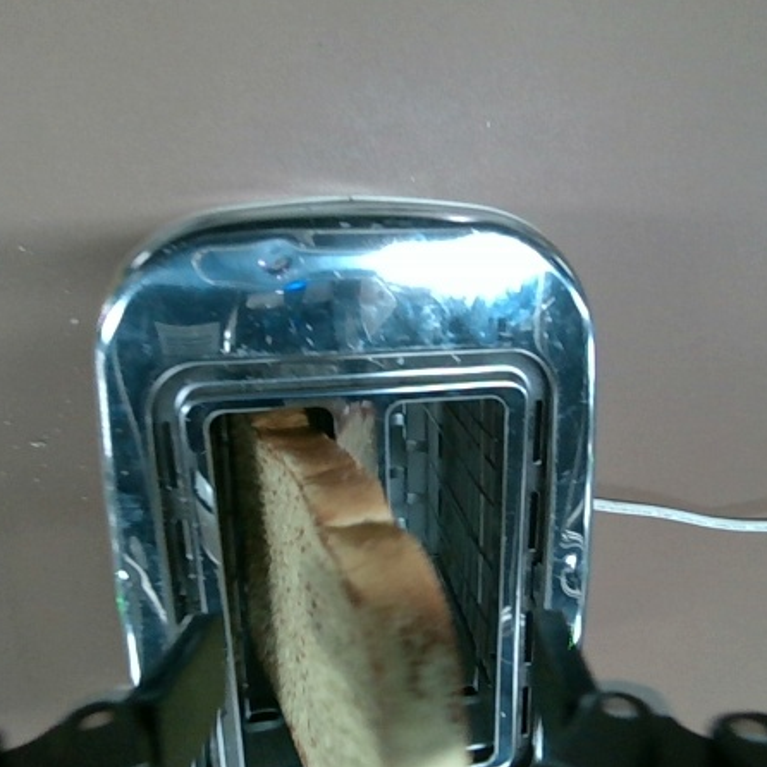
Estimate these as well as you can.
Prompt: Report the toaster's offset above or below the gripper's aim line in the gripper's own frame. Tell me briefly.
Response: Shift 0.076 meters up to line up.

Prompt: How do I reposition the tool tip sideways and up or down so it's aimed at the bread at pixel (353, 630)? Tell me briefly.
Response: About 0.003 meters left and 0.014 meters up.

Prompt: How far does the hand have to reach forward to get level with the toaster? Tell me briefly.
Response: Estimated 0.036 meters.

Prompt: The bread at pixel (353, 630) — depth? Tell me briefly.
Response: Maybe 0.137 meters.

